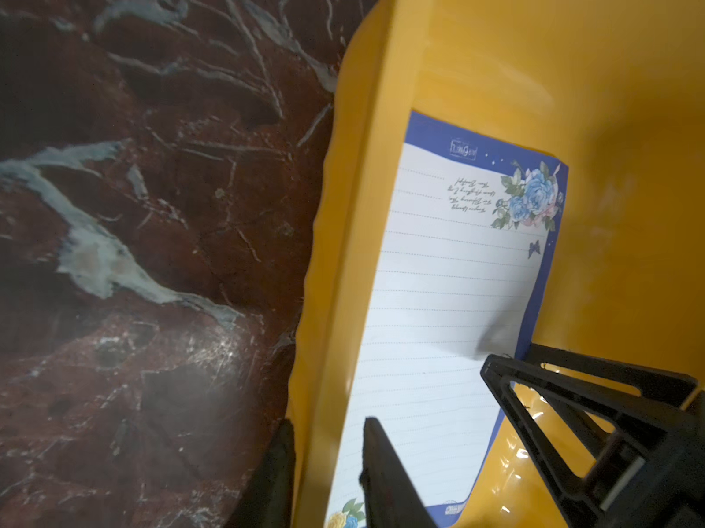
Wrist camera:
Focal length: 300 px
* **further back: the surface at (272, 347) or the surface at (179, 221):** the surface at (272, 347)
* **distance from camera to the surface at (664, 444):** 11.6 cm
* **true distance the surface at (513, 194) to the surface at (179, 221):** 16.4 cm
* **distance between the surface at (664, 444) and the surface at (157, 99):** 21.2 cm
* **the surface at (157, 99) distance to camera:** 9.6 cm
